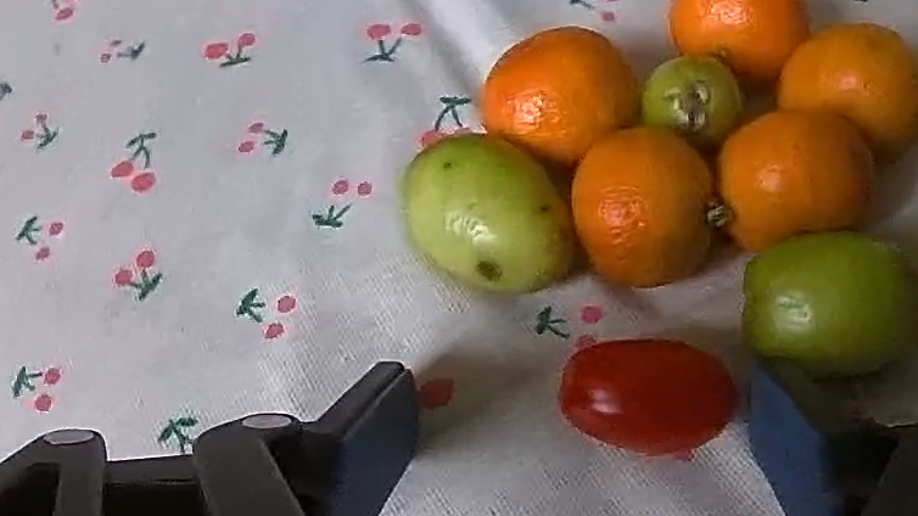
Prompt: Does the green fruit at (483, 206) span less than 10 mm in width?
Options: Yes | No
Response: No

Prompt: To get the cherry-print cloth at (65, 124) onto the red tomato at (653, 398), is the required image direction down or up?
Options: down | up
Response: down

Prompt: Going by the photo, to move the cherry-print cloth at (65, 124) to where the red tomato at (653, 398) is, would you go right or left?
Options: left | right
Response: right

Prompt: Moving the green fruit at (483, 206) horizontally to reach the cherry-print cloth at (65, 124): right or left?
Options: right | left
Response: left

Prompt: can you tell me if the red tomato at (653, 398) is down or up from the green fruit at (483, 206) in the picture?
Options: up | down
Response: down

